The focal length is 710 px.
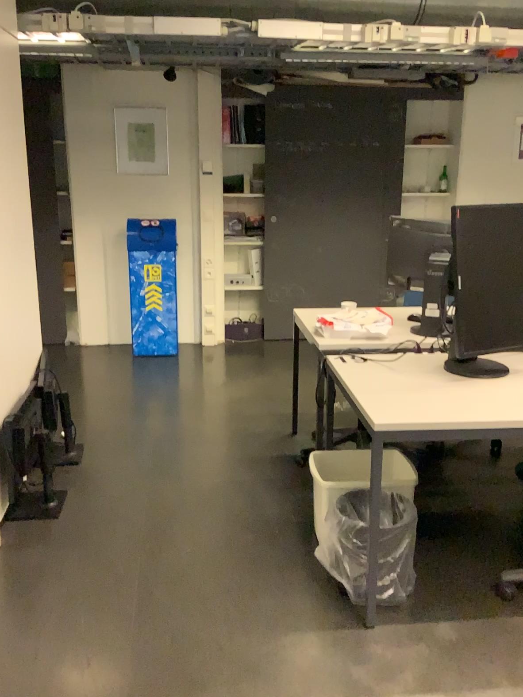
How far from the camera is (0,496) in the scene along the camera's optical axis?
112 inches

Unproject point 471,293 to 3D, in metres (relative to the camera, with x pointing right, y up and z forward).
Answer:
(0.77, 0.20, 2.58)

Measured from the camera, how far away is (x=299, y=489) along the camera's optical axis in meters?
3.41

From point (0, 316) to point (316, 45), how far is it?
2.39 meters

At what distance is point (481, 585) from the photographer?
2.63 metres

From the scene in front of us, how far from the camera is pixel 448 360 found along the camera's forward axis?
2.80m

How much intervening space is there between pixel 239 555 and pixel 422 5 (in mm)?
3085

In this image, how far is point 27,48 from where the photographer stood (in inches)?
140

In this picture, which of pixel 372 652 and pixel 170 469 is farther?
pixel 170 469

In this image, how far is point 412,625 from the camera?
2.39 metres

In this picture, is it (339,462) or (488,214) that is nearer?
(488,214)

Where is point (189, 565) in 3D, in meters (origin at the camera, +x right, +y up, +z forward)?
(-0.28, -0.84, 2.75)

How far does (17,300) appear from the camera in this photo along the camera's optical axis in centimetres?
315

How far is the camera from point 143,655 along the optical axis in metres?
2.25

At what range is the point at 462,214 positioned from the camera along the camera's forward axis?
2571 mm

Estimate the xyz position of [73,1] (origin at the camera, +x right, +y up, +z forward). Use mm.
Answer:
(-973, 1796, 3643)

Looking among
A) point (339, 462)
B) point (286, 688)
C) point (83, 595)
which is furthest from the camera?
point (339, 462)

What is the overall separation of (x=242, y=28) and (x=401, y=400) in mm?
2453

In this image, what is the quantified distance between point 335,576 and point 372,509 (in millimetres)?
272

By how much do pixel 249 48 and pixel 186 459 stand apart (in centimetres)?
240

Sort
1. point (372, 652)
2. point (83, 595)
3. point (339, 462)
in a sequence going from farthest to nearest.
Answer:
1. point (339, 462)
2. point (83, 595)
3. point (372, 652)

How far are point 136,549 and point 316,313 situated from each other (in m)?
1.51

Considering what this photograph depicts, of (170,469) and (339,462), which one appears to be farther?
(170,469)
